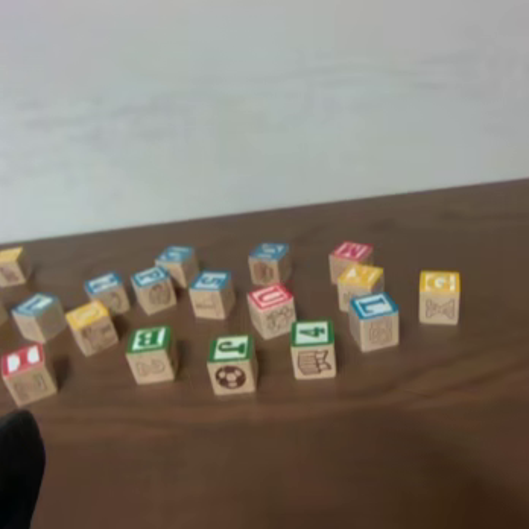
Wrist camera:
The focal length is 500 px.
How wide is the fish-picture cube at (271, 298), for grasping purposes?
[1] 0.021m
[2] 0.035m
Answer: 2
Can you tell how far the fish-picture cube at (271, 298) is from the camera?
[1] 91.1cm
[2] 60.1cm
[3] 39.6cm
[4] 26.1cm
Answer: 3
